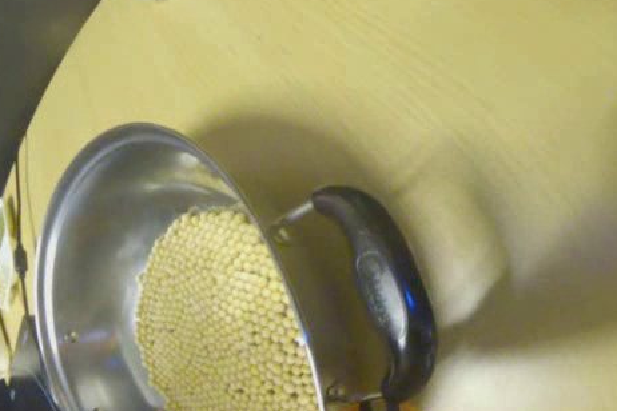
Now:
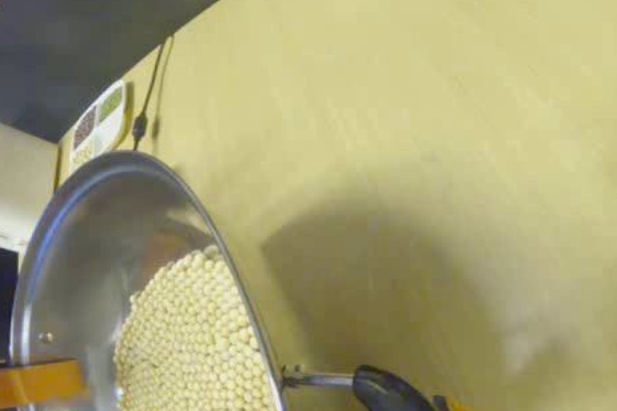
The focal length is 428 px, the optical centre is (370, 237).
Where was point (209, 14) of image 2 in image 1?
[44, 102]
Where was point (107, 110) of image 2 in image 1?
[1, 231]
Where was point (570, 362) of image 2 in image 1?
out of view
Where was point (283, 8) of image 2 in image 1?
[92, 85]
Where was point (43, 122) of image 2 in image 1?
out of view
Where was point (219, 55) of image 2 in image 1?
[57, 158]
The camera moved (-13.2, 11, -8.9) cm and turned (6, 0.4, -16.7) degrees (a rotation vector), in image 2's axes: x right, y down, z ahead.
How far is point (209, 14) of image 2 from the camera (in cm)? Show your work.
Match in image 1: (44, 102)
Lens distortion: too large to triangulate
Depth ≈ 55.9 cm
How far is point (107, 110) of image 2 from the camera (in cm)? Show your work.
Match in image 1: (1, 231)
Lens distortion: too large to triangulate
Depth ≈ 57.6 cm
